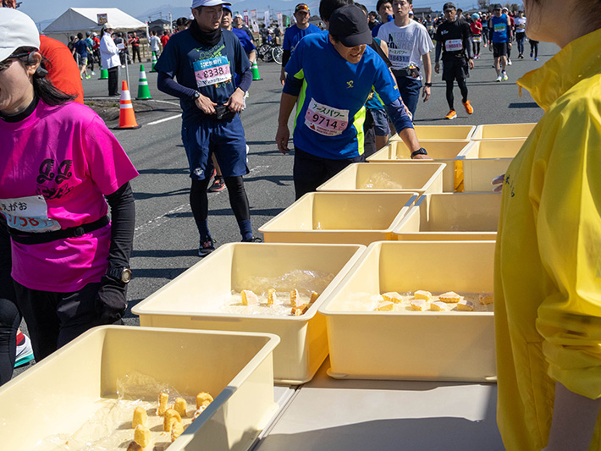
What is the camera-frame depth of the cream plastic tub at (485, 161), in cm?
318.8
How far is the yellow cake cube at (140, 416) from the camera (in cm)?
133.3
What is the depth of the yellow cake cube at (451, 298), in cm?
186.6
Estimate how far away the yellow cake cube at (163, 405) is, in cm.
137.5
